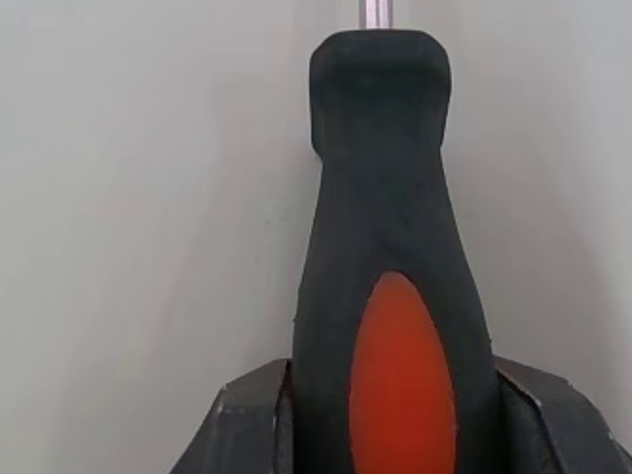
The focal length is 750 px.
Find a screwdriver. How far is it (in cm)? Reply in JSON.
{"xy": [397, 404], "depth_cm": 7.6}
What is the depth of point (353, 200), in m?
0.091
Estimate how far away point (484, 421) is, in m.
0.077
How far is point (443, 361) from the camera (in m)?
0.078
